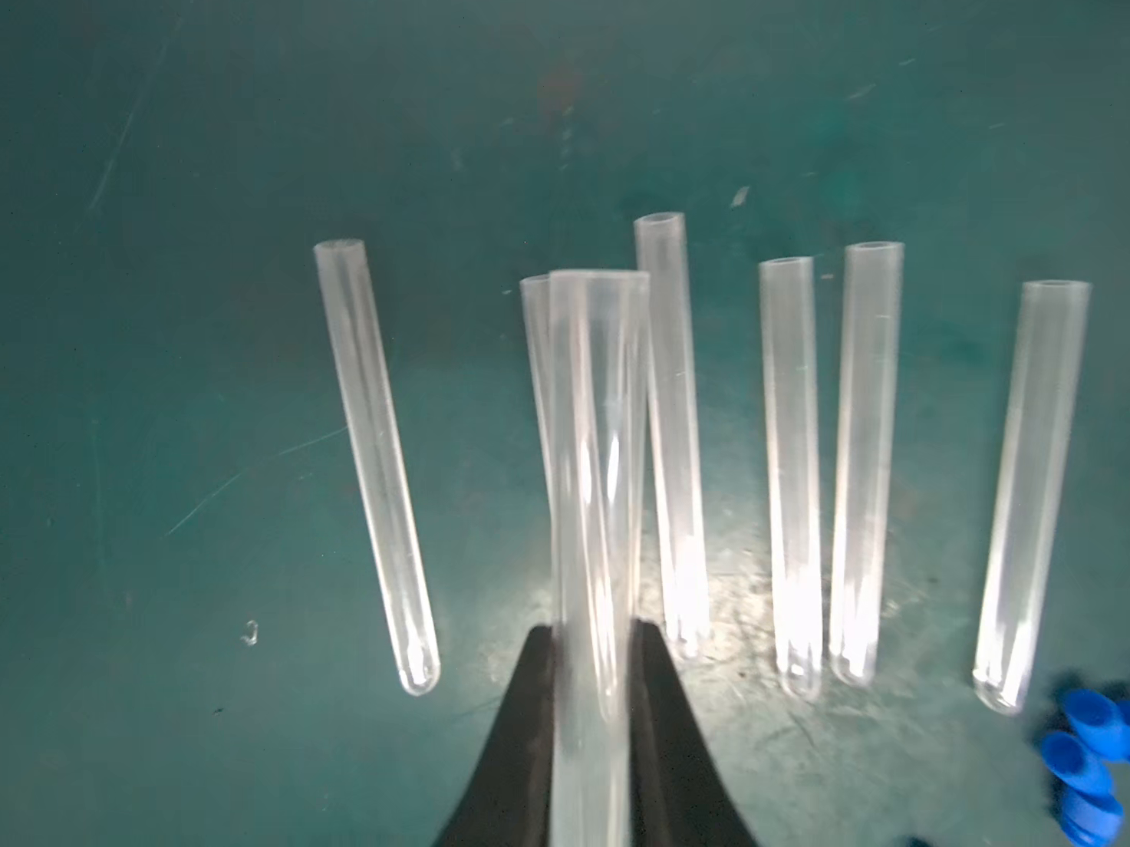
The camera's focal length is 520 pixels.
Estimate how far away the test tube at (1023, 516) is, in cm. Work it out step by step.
True span ≈ 15.3 cm
Edges: (997, 710), (1057, 280)
Span in the image = sqrt((1057 - 997)^2 + (710 - 280)^2) = 434 px
Depth = focal length * true span / span in the image = 520 * 15.3 / 434 = 18.3 cm
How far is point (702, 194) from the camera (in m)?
0.180
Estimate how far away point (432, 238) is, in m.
0.177
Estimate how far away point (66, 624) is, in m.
0.181
